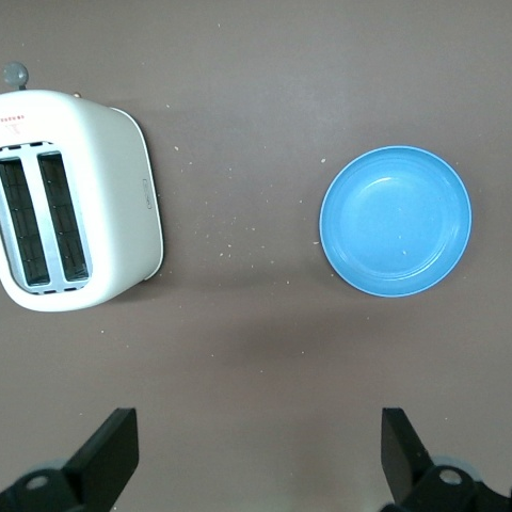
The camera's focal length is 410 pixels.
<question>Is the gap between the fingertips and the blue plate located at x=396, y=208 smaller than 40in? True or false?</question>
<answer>true</answer>
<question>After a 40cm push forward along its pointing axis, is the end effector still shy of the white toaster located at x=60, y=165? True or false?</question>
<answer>false</answer>
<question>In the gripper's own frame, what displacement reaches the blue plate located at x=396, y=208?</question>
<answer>6.1in right / 3.8in up / 15.8in forward</answer>
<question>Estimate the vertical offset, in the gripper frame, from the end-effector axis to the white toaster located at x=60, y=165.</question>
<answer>5.4in up</answer>
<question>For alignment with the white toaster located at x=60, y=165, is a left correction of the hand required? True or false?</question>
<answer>true</answer>
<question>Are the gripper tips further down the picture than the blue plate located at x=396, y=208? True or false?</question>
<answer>true</answer>
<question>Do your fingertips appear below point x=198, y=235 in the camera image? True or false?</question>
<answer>true</answer>
